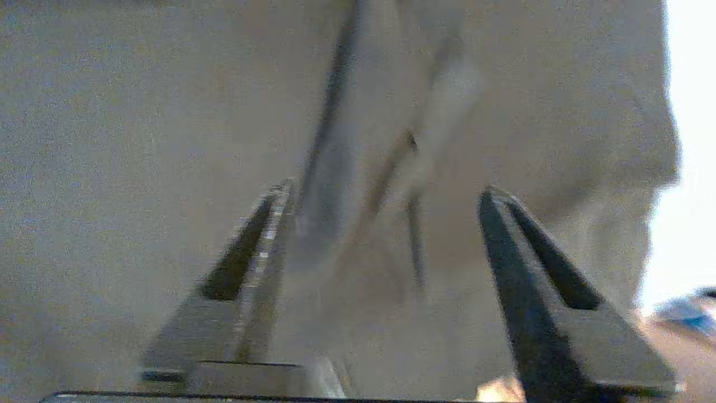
**What's the z-distance of the point at 17,210 from the camera?**
18.0 cm

**What's the z-distance of the point at 645,22 from the camera?**
32.4 cm

**What's the z-distance of the point at 234,158 from the camera?**
21.4 cm

